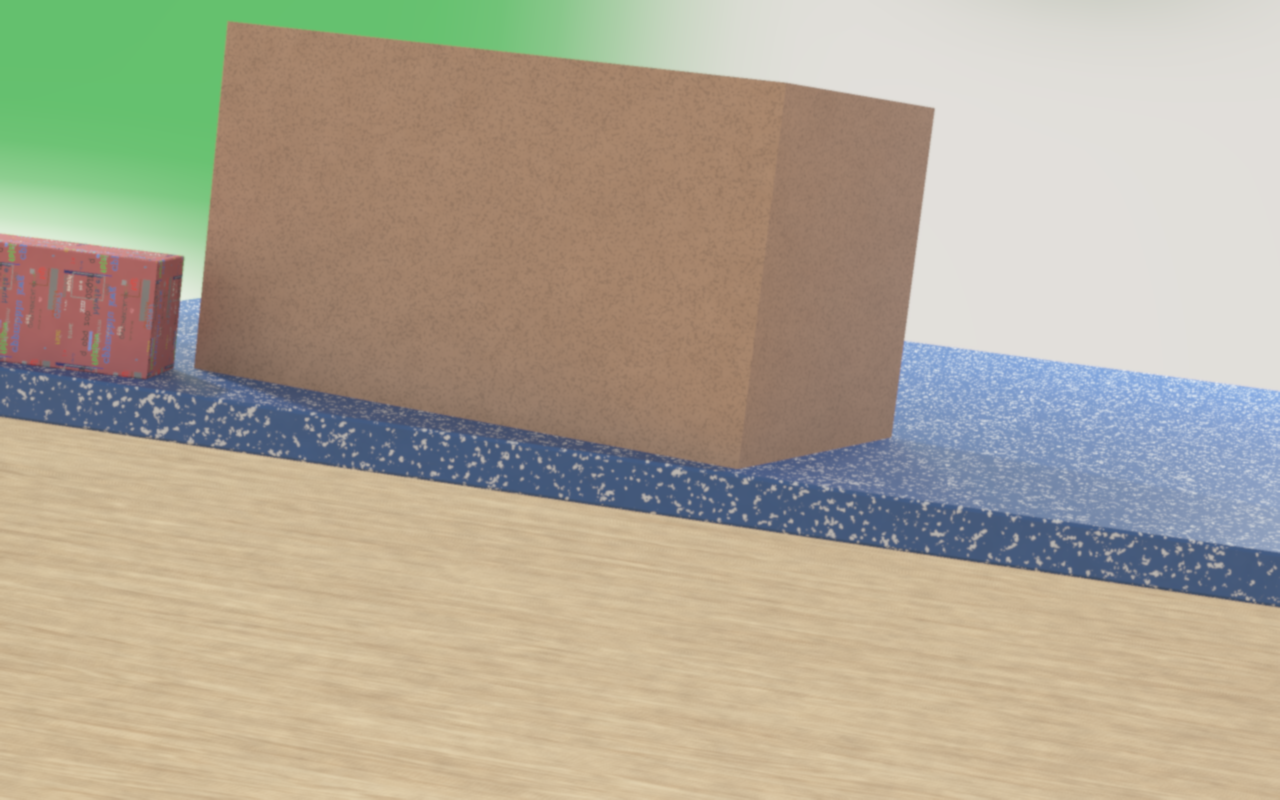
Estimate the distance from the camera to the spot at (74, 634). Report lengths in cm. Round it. 409
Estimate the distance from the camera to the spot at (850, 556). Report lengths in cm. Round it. 578
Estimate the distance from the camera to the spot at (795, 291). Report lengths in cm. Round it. 139
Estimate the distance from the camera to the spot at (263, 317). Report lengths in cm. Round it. 149
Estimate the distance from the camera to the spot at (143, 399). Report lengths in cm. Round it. 140
